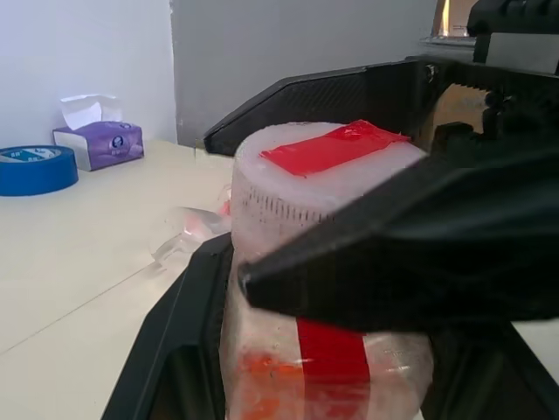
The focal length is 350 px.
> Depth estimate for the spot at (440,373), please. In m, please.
Around 0.064m.
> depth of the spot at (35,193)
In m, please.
Somewhere near 0.483m.
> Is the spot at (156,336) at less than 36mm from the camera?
No
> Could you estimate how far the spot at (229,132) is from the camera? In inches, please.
It's 3.3in away.
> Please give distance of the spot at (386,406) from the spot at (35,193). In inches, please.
That's roughly 22.0in.
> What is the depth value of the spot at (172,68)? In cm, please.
Approximately 81.0cm.
